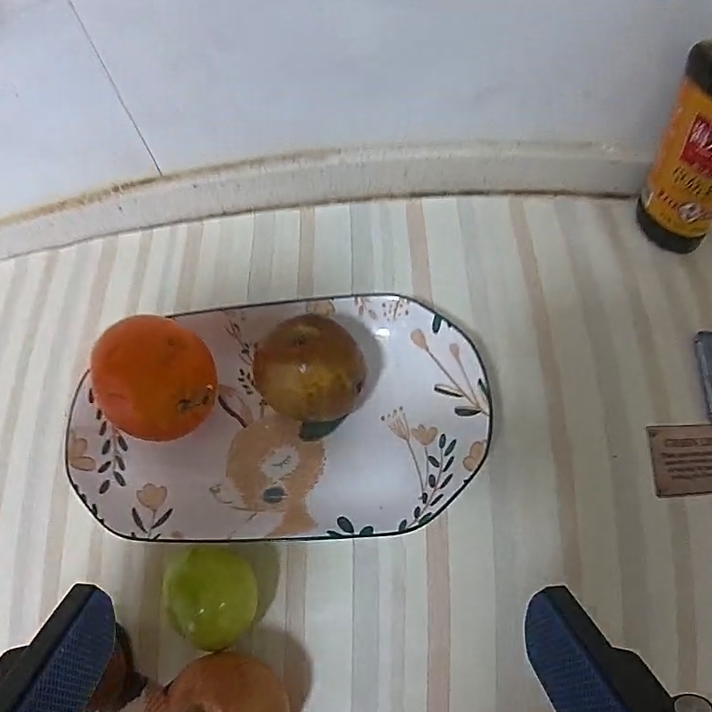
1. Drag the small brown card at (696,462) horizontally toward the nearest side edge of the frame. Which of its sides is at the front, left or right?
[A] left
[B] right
B
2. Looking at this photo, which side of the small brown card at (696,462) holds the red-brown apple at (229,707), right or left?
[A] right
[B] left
B
